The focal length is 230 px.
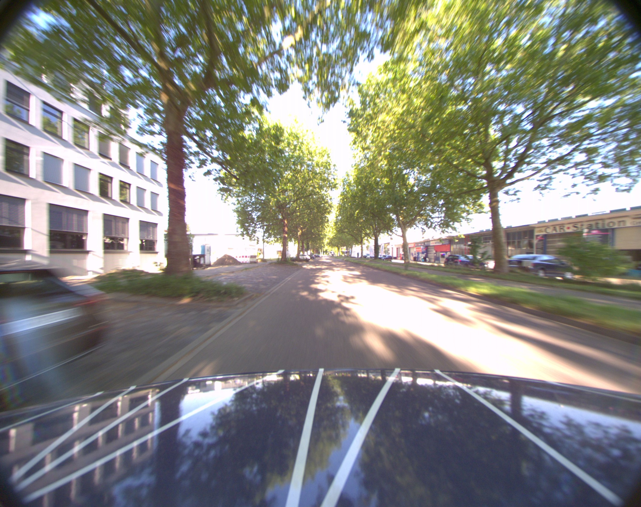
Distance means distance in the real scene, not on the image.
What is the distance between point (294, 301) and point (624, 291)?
1017 centimetres

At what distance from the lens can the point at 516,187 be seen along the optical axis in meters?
16.5

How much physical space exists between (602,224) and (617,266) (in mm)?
18139

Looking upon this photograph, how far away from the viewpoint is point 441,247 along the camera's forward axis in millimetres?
47064

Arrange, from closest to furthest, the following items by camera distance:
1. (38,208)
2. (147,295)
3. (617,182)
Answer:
(147,295)
(617,182)
(38,208)

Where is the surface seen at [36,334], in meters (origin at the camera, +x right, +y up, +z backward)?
(-2.82, -0.77, -2.22)

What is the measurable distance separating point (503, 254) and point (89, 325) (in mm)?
16372

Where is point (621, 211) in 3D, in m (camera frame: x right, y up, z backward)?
(24.76, 3.64, -18.59)

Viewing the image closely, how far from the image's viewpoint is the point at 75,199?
16265 mm

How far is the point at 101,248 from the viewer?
18121 mm

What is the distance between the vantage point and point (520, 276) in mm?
10628

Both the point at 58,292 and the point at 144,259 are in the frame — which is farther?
the point at 144,259

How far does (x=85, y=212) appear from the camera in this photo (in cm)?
1704

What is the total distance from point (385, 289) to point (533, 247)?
2848cm

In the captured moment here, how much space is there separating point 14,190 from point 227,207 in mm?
15750

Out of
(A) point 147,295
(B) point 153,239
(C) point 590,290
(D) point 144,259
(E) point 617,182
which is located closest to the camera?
(A) point 147,295

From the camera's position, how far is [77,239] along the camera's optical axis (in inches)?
652

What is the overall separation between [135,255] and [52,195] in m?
7.65

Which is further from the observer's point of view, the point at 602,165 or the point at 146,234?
the point at 146,234

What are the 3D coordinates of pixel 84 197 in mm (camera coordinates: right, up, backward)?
(-17832, 4411, -16898)

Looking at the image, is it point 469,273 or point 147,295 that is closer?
point 147,295

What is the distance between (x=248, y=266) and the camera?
24.0 m

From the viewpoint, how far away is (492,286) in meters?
8.07
